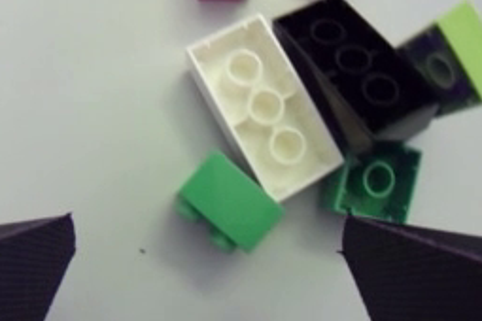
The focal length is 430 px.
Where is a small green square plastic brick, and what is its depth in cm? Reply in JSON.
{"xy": [222, 201], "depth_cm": 13.6}
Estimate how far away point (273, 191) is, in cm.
14.7
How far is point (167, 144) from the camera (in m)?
0.169
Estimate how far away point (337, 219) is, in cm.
16.8
